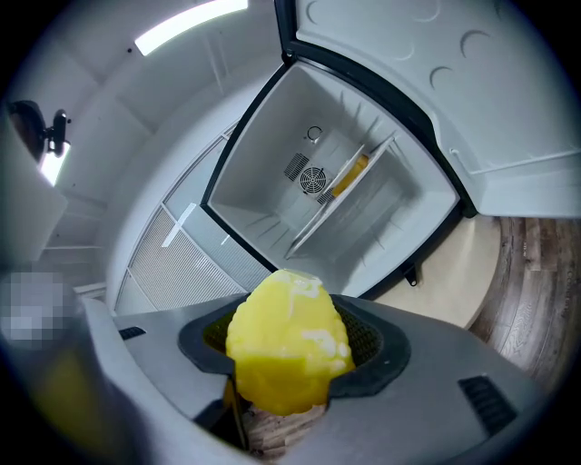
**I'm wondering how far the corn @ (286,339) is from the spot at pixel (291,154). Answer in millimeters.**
449 mm

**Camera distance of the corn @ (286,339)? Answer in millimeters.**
62 mm

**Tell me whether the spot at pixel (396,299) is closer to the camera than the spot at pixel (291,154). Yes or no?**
yes

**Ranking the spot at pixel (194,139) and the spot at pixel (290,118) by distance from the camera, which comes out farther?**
the spot at pixel (194,139)

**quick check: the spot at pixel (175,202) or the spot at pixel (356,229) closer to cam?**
the spot at pixel (356,229)

